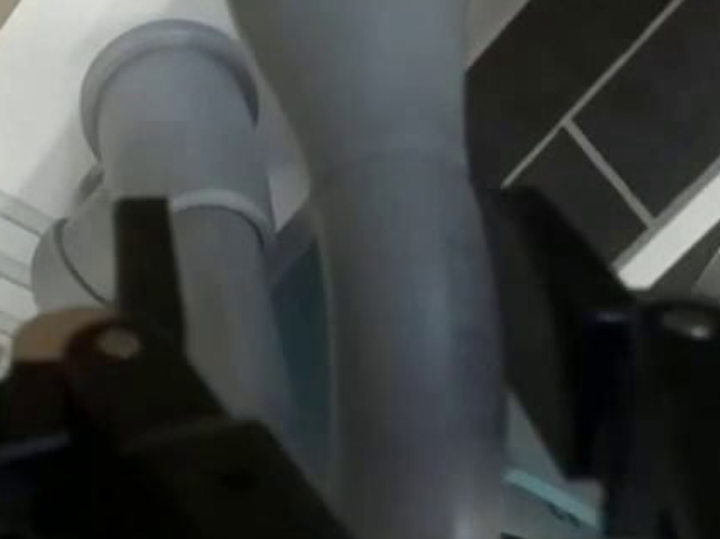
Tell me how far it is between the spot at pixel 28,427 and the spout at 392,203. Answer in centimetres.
Around 5.8cm, point to point.
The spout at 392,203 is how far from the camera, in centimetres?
The camera is 15.7cm from the spout at 392,203.
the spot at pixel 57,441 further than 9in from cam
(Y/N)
N
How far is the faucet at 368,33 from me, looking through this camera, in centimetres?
Depth: 16.7cm.
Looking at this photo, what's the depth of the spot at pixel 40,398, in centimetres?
The spot at pixel 40,398 sits about 12.1cm away.
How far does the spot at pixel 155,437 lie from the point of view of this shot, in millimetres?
I'd say 103mm.
